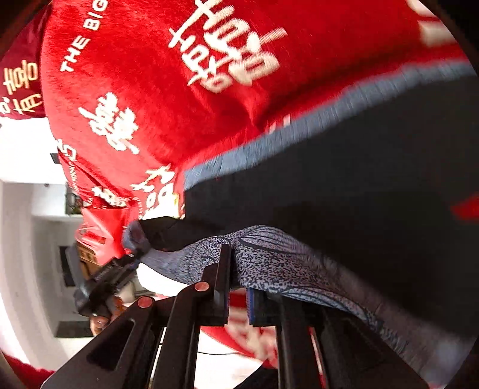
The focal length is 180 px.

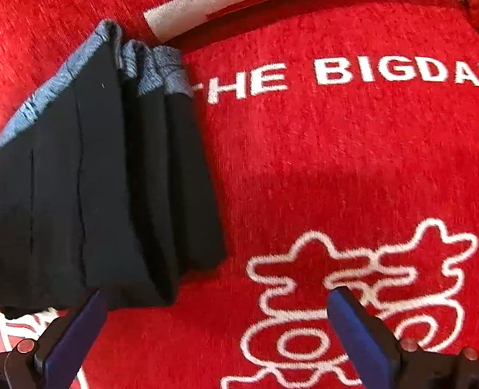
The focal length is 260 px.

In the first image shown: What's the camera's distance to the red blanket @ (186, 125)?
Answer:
33.3 cm.
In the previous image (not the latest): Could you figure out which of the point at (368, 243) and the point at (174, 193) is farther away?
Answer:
The point at (174, 193).
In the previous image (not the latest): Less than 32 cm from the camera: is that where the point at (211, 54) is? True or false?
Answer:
True.
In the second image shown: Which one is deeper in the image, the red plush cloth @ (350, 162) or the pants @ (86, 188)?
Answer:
The red plush cloth.
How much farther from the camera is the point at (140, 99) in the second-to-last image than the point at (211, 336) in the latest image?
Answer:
11.4 cm.
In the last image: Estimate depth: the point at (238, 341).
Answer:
15.8 cm.
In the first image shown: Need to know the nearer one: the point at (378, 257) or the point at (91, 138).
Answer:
The point at (378, 257).
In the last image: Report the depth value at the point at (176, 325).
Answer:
17.3 cm.
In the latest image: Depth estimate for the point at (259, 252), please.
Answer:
16.4 cm.
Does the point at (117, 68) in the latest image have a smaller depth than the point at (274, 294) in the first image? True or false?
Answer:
False.
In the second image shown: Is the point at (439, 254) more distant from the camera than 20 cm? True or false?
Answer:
False.
